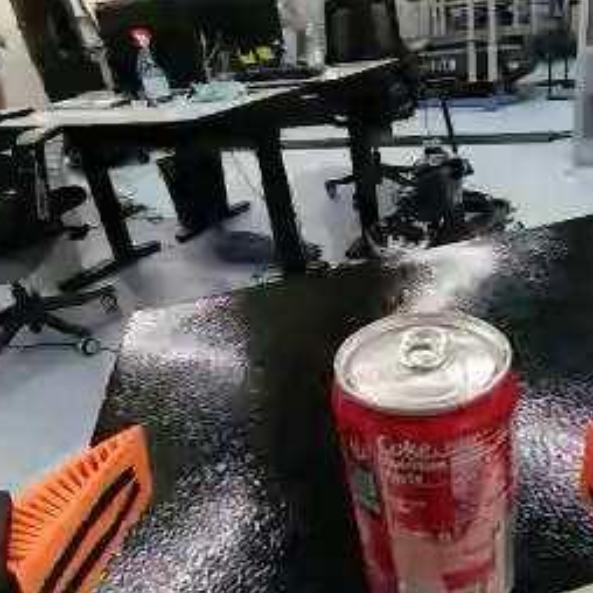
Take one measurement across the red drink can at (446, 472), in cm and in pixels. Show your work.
Physical span ≈ 5.0 cm
Edges: (346, 472), (512, 472)
Span in the image = 512 - 346 = 166 px
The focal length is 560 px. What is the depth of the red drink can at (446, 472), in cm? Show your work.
Depth = focal length * physical span / span in the image = 560 * 5.0 / 166 = 16.9 cm
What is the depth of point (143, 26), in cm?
206.1
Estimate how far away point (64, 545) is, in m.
0.133
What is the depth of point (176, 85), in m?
2.126
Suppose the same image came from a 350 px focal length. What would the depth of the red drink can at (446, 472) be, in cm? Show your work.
Depth = focal length * physical span / span in the image = 350 * 5.0 / 166 = 10.5 cm
